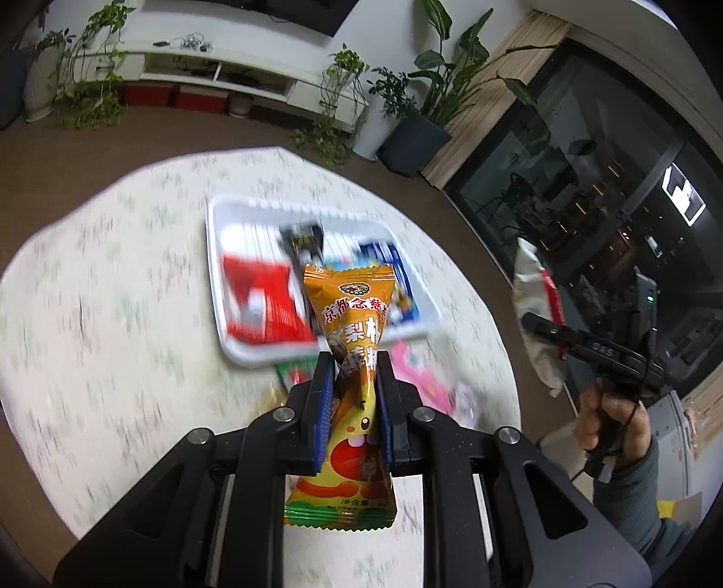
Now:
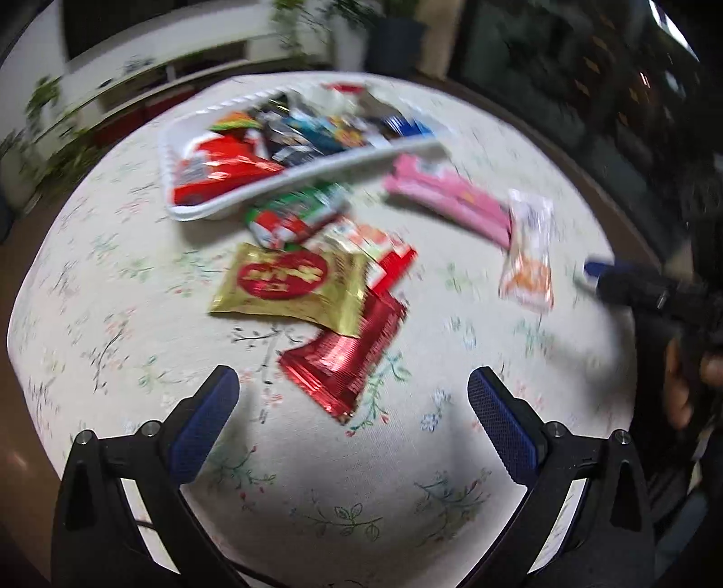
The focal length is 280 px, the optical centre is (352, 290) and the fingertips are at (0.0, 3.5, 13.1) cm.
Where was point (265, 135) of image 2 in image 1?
[302, 286]
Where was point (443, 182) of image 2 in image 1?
[419, 376]
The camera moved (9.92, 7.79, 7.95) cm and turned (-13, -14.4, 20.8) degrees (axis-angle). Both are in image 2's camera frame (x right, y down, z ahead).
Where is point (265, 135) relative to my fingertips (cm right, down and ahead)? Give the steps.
Same point in image 1: (302, 286)
Lens distortion: too large to triangulate
Estimated depth ~ 25.1 cm
Right of the camera ~ -9.2 cm
Down from the camera ~ -16.3 cm
Offset = (right, down, depth) - fingertips = (-9.2, -16.3, 25.1) - (0.0, 3.5, 13.1) = (-9.2, -19.8, 12.0) cm
Would closing now pinch that exact spot? no
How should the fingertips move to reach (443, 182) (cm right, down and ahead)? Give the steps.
Same point in image 1: (419, 376)
Lens distortion: too large to triangulate
Estimated depth ~ 23.5 cm
Right of the camera ~ 8.3 cm
Down from the camera ~ -10.0 cm
Offset = (right, down, depth) - fingertips = (8.3, -10.0, 23.5) - (0.0, 3.5, 13.1) = (8.3, -13.5, 10.4) cm
Would closing now pinch that exact spot? no
